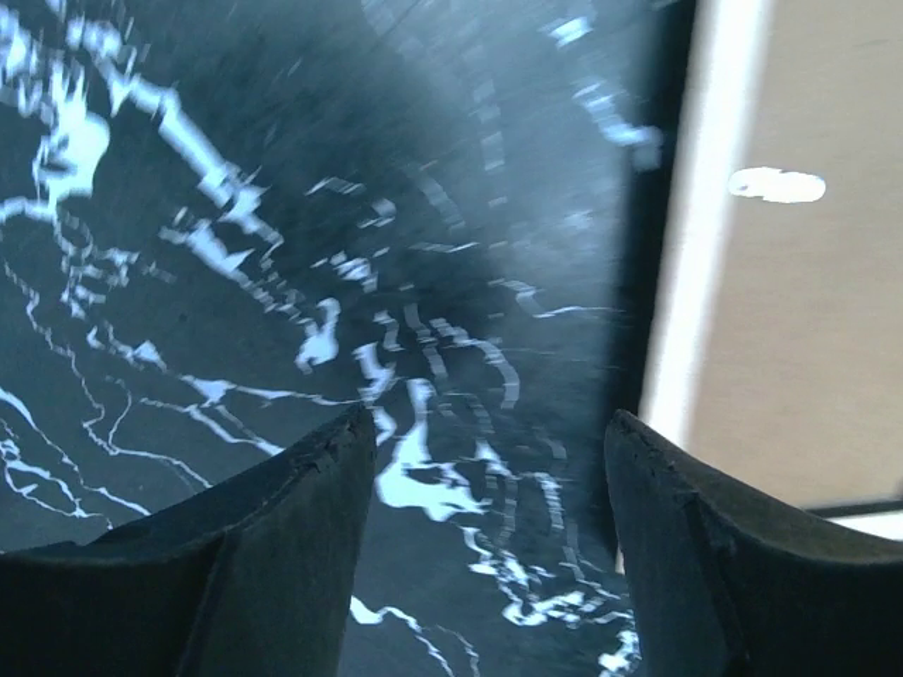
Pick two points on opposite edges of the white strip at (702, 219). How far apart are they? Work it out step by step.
Real span ≈ 1.7 cm
Edge pixels: (671, 215), (728, 224)
Span in pixels = √((728 − 671)² + (224 − 215)²) = 58 px
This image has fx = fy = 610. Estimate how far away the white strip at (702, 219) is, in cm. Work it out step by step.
Depth = focal length × real span ÷ span in pixels = 610 × 1.7 ÷ 58 = 17.9 cm
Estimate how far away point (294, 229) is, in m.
0.163
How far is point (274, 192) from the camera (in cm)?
15.8
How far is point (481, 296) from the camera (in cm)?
18.2
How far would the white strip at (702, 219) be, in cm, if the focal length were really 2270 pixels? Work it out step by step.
Depth = focal length × real span ÷ span in pixels = 2270 × 1.7 ÷ 58 = 66.5 cm
